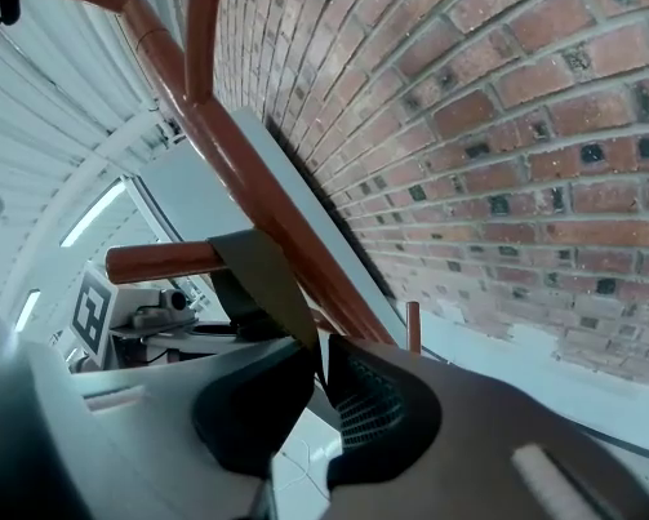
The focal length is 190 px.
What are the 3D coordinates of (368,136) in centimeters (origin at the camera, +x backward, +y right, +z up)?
(-40.4, 10.5, 29.4)

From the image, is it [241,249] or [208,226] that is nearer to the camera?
[241,249]

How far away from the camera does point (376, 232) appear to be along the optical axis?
2.298 ft

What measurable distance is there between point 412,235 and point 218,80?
4.192ft

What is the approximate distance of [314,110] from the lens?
467mm

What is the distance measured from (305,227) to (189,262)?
7.4cm

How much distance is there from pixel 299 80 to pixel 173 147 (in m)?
0.490

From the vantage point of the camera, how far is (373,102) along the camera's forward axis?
32.1cm

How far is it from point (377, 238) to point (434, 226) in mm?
282

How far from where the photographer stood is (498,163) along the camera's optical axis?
225mm

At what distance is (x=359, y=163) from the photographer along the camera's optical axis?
502mm

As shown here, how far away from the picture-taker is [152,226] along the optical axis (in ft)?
1.706

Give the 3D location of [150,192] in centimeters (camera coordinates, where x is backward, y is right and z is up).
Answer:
(-50.9, -59.7, 21.8)

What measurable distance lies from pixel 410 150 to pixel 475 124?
0.478 ft

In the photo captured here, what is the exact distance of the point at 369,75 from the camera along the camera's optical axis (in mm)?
276

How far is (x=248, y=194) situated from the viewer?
0.115m

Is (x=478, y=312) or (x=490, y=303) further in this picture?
(x=478, y=312)

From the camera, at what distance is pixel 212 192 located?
592 mm

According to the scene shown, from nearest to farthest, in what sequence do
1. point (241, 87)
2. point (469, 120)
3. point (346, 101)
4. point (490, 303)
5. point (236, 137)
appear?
point (236, 137)
point (469, 120)
point (346, 101)
point (490, 303)
point (241, 87)

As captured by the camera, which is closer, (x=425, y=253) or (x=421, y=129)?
(x=421, y=129)

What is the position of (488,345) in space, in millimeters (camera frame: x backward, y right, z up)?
(-547, 580, -315)

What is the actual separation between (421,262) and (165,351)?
2.154ft

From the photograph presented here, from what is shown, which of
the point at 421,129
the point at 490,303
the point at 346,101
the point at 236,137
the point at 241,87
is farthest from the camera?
the point at 241,87
